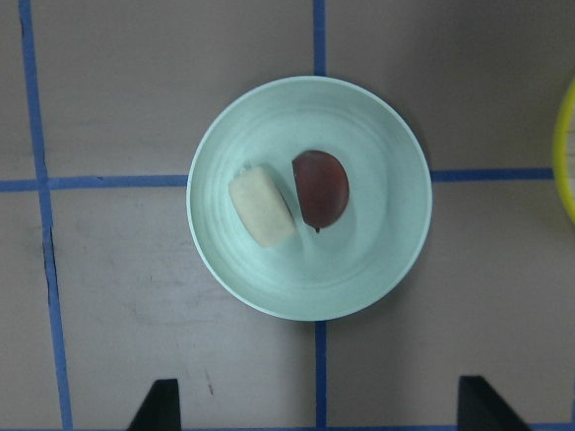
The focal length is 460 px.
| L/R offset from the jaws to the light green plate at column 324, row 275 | right: 1.0 in |
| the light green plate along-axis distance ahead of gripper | 8.9 in |
